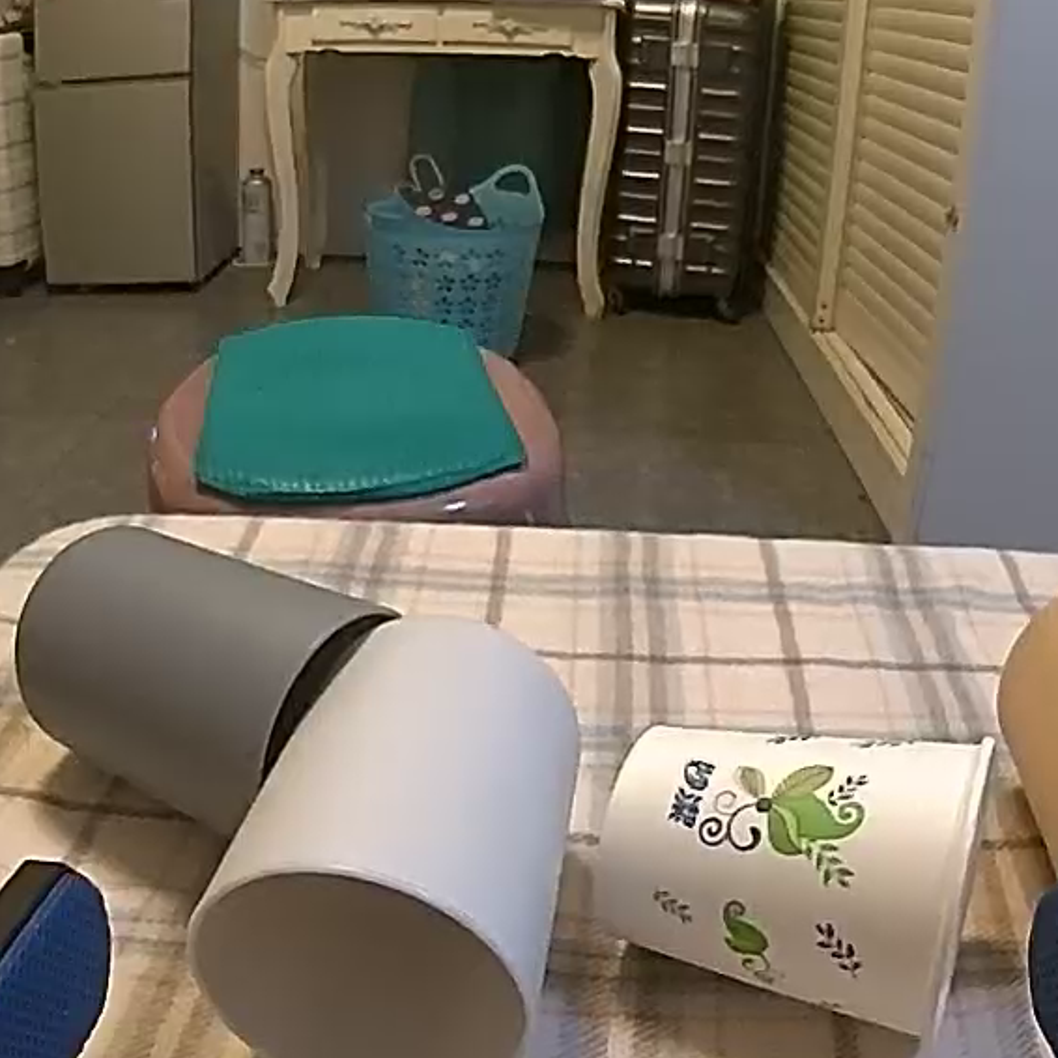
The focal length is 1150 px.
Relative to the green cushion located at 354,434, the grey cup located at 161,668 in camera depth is closer.
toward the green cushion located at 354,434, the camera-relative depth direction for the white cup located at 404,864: farther
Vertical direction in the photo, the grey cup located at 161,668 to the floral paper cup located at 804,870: down.
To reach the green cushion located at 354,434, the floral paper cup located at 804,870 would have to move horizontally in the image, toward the left.
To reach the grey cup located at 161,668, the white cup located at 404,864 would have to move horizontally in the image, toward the left.
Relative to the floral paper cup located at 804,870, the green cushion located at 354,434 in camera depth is farther.
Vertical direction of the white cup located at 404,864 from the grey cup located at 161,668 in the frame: down
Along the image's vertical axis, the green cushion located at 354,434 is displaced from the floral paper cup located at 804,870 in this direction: up.
